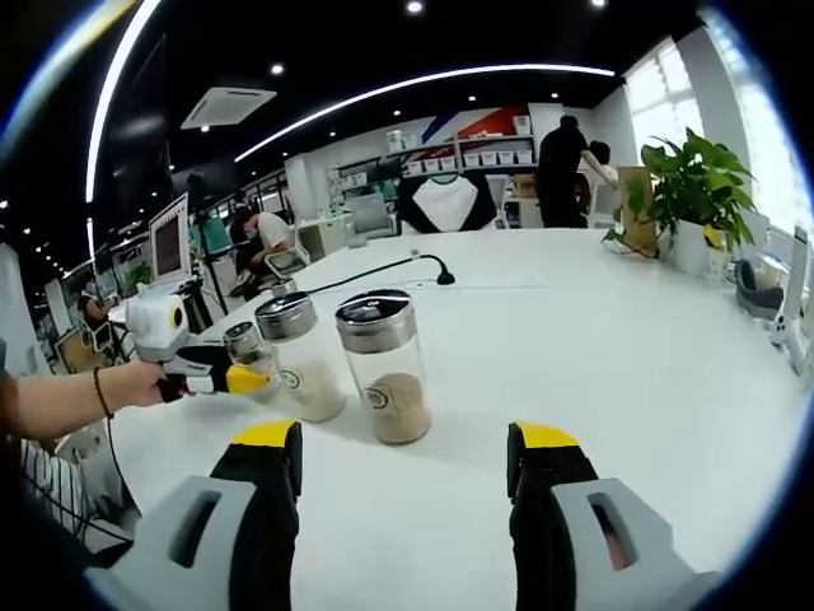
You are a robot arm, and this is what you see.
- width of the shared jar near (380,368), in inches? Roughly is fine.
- 2 inches.
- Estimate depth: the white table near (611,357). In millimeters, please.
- 240 millimeters.
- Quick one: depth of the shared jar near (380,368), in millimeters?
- 171 millimeters.
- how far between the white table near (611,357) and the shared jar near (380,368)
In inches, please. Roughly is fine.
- 10 inches.
